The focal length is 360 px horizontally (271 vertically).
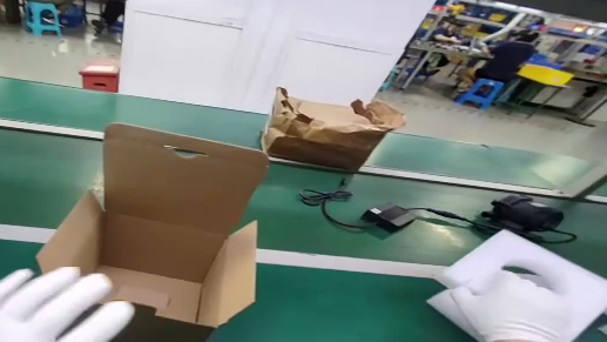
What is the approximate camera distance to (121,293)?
0.415 metres

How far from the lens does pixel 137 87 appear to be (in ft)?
6.012

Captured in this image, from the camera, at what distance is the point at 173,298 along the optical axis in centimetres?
44.8

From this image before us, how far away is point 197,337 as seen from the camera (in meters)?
0.364

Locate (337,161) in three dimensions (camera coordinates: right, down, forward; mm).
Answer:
(79, -30, 1041)

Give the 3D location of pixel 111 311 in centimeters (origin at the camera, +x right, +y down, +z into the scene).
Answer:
(-12.5, 12.6, 21.3)

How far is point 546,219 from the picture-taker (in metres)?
1.022

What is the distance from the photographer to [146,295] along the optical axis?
1.407ft

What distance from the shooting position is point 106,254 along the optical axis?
0.442 m

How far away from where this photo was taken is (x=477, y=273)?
0.588 m

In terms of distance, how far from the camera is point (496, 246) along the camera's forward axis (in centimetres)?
62.4

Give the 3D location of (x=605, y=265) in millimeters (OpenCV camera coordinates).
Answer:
(1007, 448, 1622)
